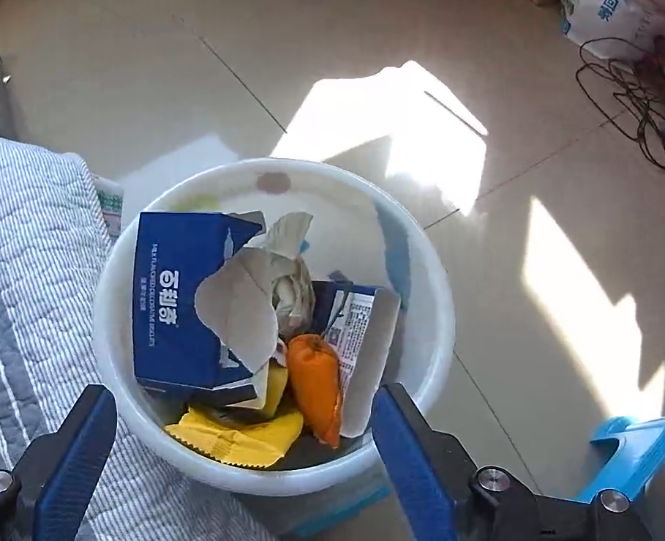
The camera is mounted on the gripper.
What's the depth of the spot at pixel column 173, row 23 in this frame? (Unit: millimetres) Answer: 842
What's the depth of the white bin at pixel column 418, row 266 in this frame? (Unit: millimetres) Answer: 255
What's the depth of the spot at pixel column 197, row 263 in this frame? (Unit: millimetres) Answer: 212
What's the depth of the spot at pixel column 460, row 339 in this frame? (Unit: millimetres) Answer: 558
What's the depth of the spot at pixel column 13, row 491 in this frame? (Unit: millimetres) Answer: 57
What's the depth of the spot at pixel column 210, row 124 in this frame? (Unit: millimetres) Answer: 698
